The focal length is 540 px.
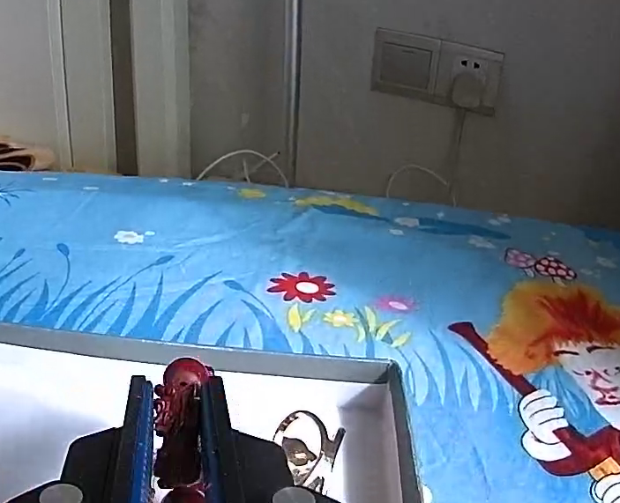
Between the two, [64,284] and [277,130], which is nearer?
[64,284]

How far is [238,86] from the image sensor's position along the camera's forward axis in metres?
0.78

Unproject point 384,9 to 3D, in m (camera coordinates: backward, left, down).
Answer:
(-0.681, -0.114, -0.321)

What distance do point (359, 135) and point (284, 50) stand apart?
0.580 feet

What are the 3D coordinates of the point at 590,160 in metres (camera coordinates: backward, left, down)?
(-0.705, -0.412, -0.127)

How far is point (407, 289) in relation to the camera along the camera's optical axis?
0.36m

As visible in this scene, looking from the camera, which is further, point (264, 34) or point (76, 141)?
point (76, 141)

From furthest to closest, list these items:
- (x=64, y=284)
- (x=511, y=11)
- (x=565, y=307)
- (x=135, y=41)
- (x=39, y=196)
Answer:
(x=135, y=41) → (x=511, y=11) → (x=39, y=196) → (x=565, y=307) → (x=64, y=284)

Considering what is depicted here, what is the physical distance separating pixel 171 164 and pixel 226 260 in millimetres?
474

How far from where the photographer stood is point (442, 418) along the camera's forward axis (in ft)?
0.86

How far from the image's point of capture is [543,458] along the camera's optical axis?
0.25 meters

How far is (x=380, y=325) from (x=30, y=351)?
19.8 centimetres

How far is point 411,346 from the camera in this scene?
12.17 inches

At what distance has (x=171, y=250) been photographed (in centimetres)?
36.7

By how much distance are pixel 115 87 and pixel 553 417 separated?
29.98 inches

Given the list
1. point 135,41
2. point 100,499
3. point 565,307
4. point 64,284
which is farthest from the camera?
point 135,41

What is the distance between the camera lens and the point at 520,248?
0.43m

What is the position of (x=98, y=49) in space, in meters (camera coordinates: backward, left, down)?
(-0.742, 0.308, -0.312)

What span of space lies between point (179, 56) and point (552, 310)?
1.972 ft

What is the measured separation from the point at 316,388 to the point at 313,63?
1.920 ft

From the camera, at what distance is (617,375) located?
0.30m

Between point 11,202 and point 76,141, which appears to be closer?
point 11,202

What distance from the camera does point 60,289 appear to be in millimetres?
316
